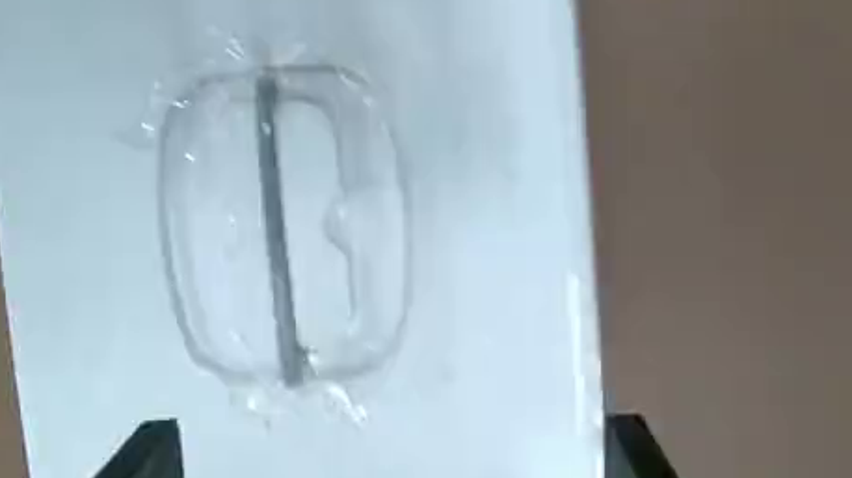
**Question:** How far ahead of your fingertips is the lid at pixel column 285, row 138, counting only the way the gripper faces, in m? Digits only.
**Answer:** 0.119

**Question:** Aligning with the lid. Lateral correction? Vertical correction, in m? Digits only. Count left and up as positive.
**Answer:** +0.049, +0.053

